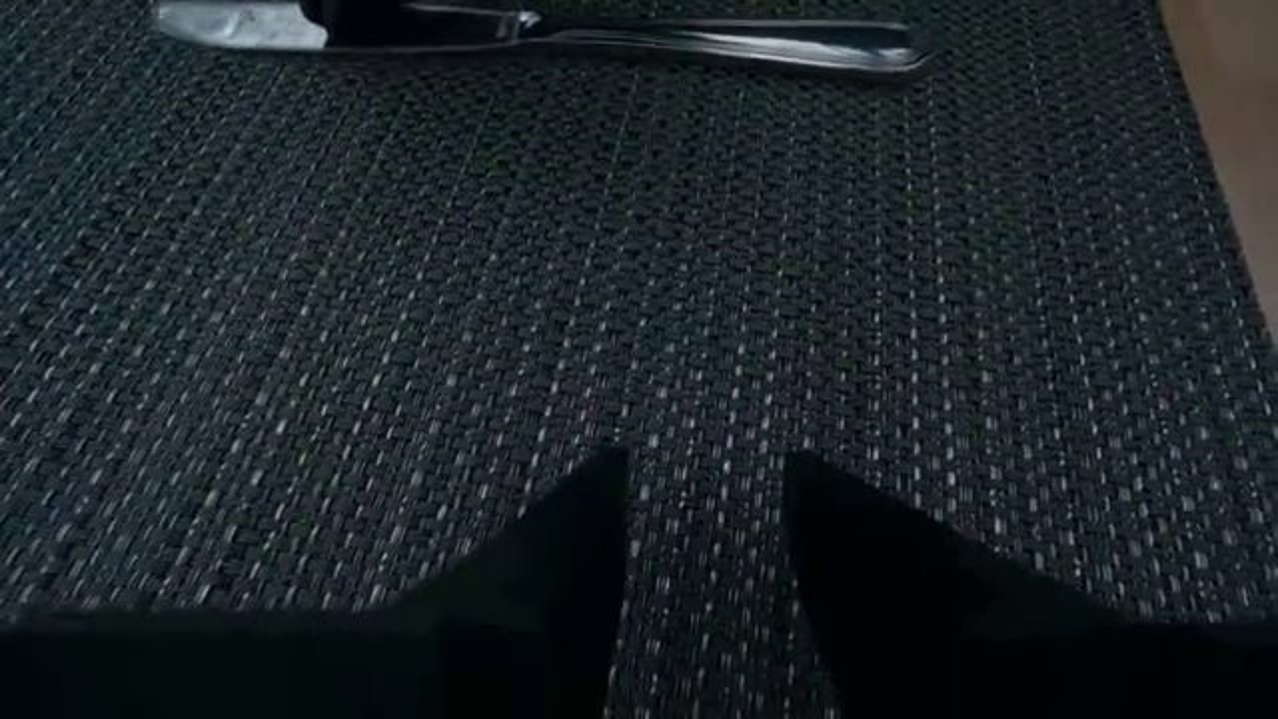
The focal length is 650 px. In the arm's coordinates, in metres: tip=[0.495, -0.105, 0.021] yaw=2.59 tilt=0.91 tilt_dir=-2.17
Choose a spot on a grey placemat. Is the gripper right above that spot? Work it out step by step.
Grey placemat: pixel (384, 278)
Going straight down, the gripper lands at: (695, 505)
Error right in the image ≈ -0.066 m
Error up in the image ≈ 0.051 m
Image right, in the arm's axes = (cos(yaw), sin(yaw)) = (cos(2.59), sin(2.59)) = (-0.852, 0.524)
Image up, in the arm's axes = (-sin(yaw), cos(yaw)) = (-0.524, -0.852)
Move = error right × image right + error up × image up = -0.066 × (-0.852, 0.524) + 0.051 × (-0.524, -0.852) = (0.030, -0.078) m
Goal = tip + move = (0.495, -0.105) + (0.030, -0.078) = (0.525, -0.183) m
Length of the move = √(0.030² + (-0.078)²) = 0.084 m
Lined up (within 0.02 m)? 0.084 ≥ 0.02, so no
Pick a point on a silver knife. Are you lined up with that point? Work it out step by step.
Silver knife: pixel (875, 50)
Going straight down, the gripper lands at: (695, 505)
Error right in the image ≈ 0.057 m
Error up in the image ≈ 0.131 m
Image right, in the arm's axes = (cos(yaw), sin(yaw)) = (cos(2.59), sin(2.59)) = (-0.852, 0.524)
Image up, in the arm's axes = (-sin(yaw), cos(yaw)) = (-0.524, -0.852)
Move = error right × image right + error up × image up = 0.057 × (-0.852, 0.524) + 0.131 × (-0.524, -0.852) = (-0.117, -0.082) m
Goal = tip + move = (0.495, -0.105) + (-0.117, -0.082) = (0.378, -0.187) m
Length of the move = √((-0.117)² + (-0.082)²) = 0.143 m
Lined up (within 0.02 m)? 0.143 ≥ 0.02, so no
